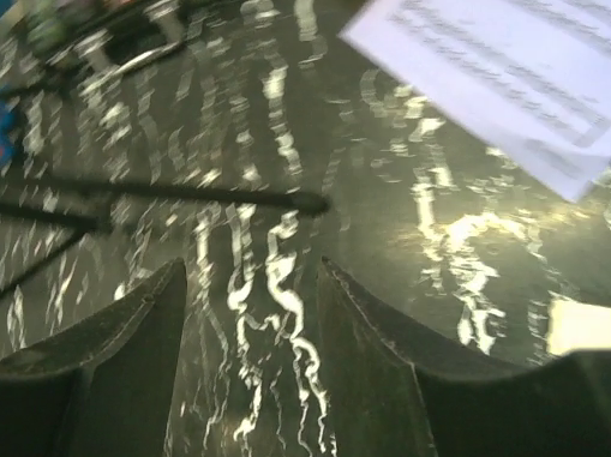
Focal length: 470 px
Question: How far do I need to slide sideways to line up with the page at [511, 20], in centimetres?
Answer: About 17.7cm to the right, I think.

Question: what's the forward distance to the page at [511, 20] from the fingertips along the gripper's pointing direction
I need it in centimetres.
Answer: The page at [511, 20] is 22.4cm ahead.

